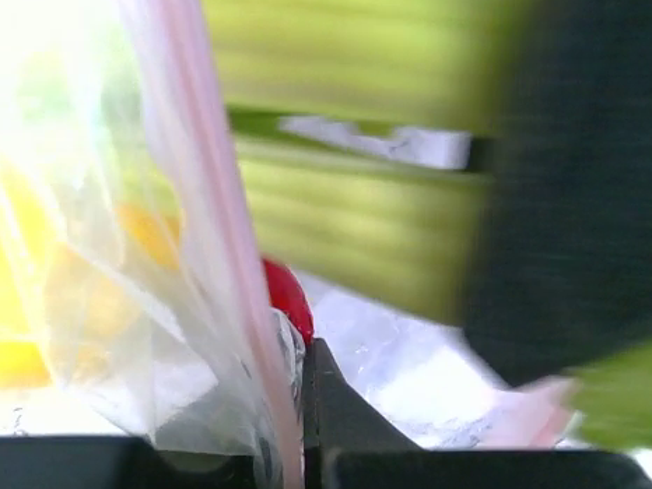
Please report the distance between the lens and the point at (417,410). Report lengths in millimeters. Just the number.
206
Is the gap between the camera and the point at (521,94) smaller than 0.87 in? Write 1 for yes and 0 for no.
0
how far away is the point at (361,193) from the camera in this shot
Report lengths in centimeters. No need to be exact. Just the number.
6
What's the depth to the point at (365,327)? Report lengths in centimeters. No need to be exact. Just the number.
20
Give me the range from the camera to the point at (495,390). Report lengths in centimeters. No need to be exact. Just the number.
21
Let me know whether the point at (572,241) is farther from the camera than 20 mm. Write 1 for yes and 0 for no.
1
